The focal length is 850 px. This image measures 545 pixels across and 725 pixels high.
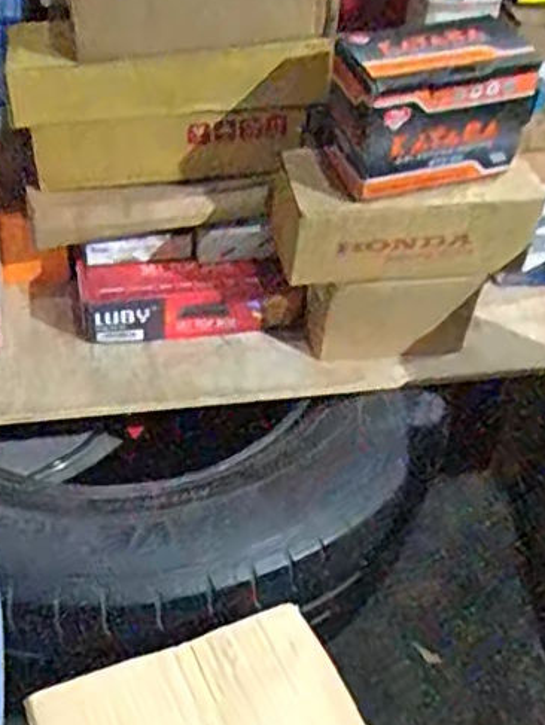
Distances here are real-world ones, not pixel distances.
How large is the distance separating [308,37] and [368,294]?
0.653 feet

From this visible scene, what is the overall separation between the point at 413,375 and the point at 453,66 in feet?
0.840

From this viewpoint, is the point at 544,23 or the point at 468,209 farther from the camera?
the point at 544,23

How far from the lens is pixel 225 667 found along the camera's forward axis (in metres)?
0.536

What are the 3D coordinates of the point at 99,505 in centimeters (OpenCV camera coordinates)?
(-12.9, 10.6, 61.7)

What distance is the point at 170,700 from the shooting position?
1.696ft

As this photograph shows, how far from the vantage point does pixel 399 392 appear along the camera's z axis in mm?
724

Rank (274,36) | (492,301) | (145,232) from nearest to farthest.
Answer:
(274,36) → (145,232) → (492,301)

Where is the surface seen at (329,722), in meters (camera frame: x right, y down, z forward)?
(0.033, 0.217, 0.524)

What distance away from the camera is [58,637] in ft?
1.831

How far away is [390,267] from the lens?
66.8 cm

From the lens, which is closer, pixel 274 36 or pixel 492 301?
pixel 274 36

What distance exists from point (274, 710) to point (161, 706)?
0.069 meters

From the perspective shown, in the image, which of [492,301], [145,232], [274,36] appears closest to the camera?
[274,36]

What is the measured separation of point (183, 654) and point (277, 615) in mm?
69

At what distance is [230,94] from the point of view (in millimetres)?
653

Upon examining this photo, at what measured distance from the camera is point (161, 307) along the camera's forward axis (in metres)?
0.702

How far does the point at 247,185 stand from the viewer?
0.697 meters

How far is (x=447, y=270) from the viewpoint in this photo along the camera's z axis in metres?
0.680

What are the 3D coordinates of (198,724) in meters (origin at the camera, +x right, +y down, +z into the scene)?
(-0.045, 0.218, 0.512)

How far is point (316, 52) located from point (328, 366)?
24.9 centimetres

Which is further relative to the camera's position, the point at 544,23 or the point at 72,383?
the point at 544,23

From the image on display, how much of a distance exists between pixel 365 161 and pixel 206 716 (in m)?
0.379
